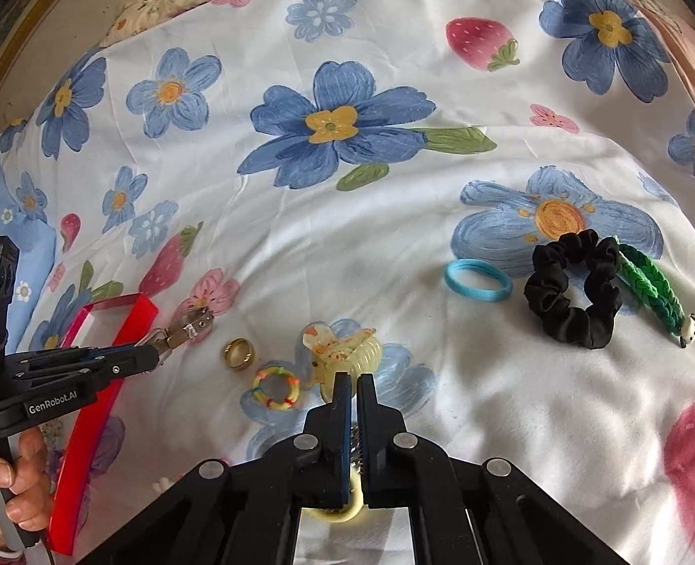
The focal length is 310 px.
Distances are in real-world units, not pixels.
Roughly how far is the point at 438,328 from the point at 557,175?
20.7 centimetres

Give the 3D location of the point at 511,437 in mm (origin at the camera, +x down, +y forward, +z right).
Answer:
(71, 112, 76)

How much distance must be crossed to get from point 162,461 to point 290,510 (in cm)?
16.7

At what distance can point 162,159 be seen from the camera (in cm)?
44.1

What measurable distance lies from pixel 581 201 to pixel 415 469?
0.24 metres

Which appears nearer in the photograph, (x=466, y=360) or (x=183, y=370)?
(x=466, y=360)

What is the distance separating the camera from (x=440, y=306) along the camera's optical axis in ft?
0.56

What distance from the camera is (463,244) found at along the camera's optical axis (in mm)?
195

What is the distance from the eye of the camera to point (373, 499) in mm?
63

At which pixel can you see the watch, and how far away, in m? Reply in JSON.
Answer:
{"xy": [185, 332], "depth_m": 0.212}

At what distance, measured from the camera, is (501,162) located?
0.26 meters

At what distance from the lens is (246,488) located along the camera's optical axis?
0.06 metres

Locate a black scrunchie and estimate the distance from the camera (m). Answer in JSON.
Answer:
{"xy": [574, 290], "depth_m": 0.139}

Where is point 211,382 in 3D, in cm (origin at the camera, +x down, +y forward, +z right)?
(6.8, 18.7, -9.4)

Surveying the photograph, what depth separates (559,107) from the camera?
32.0cm

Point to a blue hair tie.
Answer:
(478, 281)

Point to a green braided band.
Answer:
(650, 295)

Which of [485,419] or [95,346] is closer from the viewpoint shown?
[485,419]

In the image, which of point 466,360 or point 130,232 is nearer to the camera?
point 466,360

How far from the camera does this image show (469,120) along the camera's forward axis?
322 mm

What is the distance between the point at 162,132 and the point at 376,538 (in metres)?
0.59
